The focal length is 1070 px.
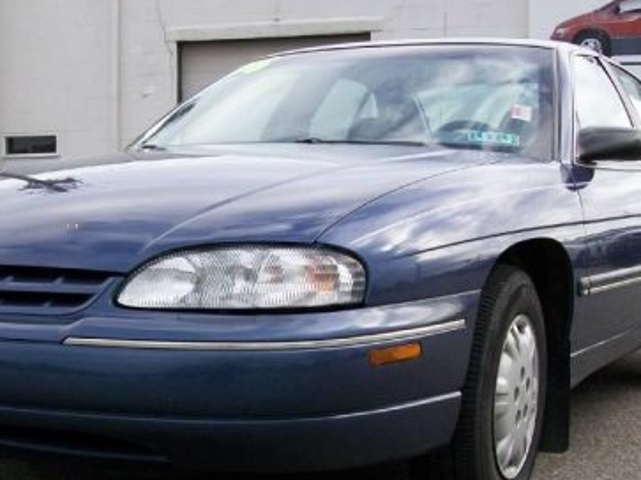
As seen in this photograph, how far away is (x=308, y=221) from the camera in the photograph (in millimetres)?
2575

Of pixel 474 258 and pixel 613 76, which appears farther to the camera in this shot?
pixel 613 76

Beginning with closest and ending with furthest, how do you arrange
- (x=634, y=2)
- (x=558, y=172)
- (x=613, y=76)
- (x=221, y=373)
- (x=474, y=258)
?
(x=221, y=373), (x=474, y=258), (x=558, y=172), (x=613, y=76), (x=634, y=2)

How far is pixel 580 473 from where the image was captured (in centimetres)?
375

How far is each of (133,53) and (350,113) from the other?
16449mm

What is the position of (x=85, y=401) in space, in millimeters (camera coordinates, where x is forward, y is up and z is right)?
(2388, -364, -530)

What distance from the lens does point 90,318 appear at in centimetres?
245

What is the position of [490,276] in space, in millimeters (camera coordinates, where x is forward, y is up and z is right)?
(3048, -103, 476)

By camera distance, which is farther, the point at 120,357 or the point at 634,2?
the point at 634,2

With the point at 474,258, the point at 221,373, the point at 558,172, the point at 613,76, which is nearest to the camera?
the point at 221,373

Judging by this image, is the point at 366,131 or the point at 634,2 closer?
the point at 366,131

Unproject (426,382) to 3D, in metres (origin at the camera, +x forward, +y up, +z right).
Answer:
(2.66, -0.35, 0.26)

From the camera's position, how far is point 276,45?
1907cm

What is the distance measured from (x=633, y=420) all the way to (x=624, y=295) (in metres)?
0.84

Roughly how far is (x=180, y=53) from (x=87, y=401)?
57.9 feet

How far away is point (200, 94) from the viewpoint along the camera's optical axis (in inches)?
174

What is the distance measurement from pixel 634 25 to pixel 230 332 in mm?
17017

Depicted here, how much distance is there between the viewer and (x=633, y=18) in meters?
18.1

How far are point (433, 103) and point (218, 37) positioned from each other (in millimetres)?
15883

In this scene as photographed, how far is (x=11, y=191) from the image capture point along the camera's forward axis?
9.91ft

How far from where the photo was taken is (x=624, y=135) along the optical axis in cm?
370

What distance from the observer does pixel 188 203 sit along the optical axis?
272 centimetres

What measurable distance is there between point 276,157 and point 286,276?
818mm
